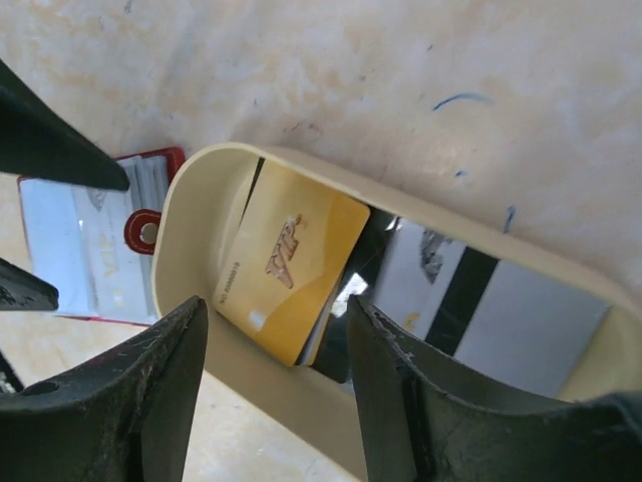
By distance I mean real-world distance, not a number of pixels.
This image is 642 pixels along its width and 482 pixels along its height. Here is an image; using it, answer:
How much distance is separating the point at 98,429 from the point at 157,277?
0.452 ft

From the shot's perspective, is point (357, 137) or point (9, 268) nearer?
point (9, 268)

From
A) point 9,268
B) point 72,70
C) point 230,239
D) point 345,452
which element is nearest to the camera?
point 9,268

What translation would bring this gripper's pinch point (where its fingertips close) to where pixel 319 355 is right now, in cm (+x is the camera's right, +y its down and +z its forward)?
(1.4, 3.1, 5.0)

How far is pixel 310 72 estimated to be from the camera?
7.55 inches

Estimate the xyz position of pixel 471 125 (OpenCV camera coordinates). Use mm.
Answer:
(56, -43, 167)

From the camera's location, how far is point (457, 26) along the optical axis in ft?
0.538

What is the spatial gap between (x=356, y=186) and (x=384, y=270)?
45 mm

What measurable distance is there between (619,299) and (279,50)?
0.163 metres

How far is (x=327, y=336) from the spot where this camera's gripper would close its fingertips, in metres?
0.054

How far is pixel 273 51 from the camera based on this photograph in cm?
19.8

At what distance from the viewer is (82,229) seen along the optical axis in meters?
0.259

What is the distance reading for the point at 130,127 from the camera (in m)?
0.245

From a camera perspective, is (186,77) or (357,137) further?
(186,77)

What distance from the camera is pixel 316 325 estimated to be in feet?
0.640

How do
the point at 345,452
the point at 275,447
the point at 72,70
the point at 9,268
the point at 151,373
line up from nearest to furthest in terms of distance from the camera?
the point at 151,373
the point at 9,268
the point at 345,452
the point at 275,447
the point at 72,70

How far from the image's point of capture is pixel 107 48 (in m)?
0.244

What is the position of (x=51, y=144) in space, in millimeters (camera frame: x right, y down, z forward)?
(-118, -42, 181)

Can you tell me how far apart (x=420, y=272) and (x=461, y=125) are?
5.9 centimetres

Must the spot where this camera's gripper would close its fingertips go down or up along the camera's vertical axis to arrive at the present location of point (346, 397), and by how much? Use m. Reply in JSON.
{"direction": "down", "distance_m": 0.049}

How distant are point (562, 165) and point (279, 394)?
14.2 cm

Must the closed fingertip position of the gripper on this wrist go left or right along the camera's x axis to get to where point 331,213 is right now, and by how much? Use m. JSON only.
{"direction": "right", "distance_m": 0.019}

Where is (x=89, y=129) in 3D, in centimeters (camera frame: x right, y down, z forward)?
(-14.5, -7.0, 26.1)

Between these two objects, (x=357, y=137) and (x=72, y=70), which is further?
(x=72, y=70)

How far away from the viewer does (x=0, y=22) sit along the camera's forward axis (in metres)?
0.287

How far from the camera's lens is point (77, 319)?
29.6 cm
